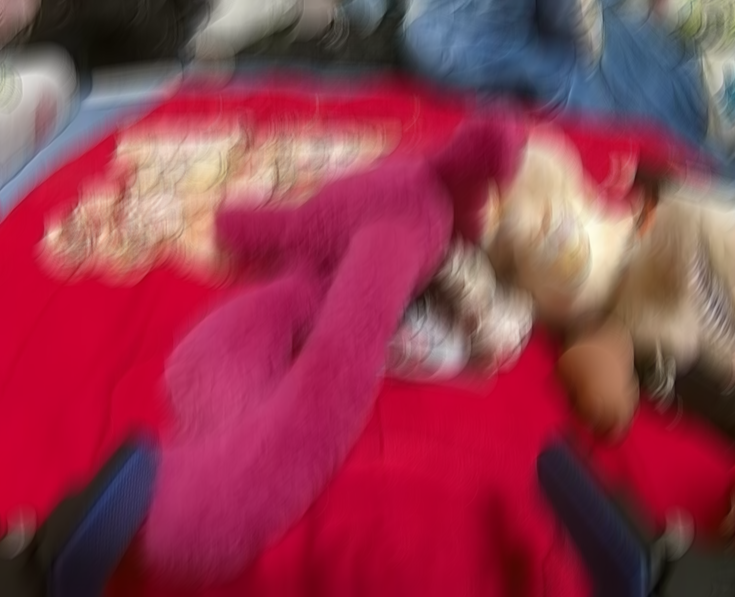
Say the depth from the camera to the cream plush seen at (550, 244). 179 mm
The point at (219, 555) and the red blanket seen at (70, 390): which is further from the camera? the red blanket seen at (70, 390)
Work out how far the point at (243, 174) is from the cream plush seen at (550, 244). 247 mm
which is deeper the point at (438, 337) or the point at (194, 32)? the point at (194, 32)
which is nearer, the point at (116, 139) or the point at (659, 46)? the point at (116, 139)
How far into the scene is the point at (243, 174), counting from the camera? 334 mm
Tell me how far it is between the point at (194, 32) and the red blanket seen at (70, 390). 1016 mm
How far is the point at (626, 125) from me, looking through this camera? 732 mm
